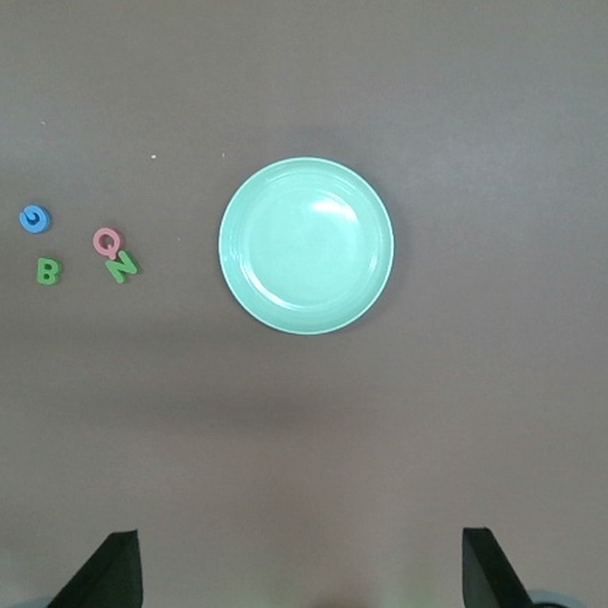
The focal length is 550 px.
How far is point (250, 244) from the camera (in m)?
0.639
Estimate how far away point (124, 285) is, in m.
0.661
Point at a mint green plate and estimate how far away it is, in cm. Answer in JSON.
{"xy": [304, 239], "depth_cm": 63.5}
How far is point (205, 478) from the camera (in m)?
0.703
